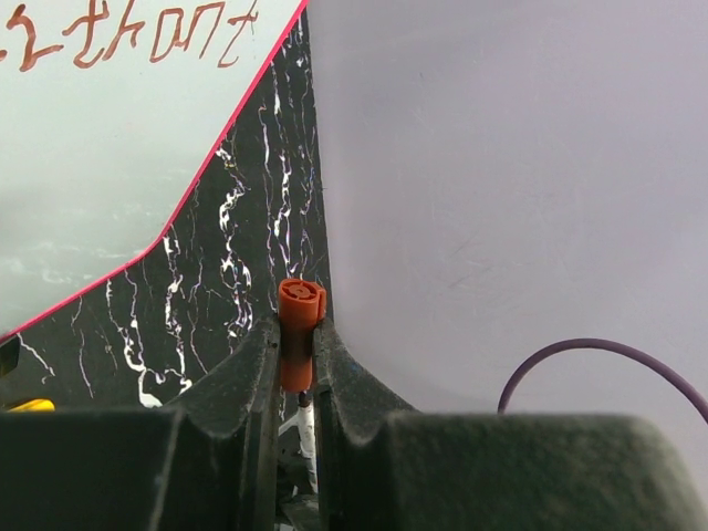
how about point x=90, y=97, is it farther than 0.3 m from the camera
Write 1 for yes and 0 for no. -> 0
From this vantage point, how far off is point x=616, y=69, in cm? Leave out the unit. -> 59.8
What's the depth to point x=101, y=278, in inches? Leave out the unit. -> 12.7
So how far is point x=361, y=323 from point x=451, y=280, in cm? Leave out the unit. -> 16.0
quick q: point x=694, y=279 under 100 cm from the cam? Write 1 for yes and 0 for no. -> 1
